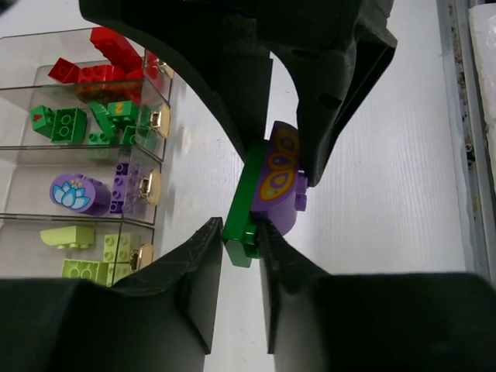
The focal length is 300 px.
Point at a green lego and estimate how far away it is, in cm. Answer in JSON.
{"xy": [240, 232], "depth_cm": 13.4}
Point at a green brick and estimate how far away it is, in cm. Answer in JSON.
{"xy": [42, 115], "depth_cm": 38.6}
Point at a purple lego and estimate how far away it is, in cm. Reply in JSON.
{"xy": [81, 194], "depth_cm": 34.9}
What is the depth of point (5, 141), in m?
0.414
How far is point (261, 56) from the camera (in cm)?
15.0
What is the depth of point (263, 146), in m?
0.163
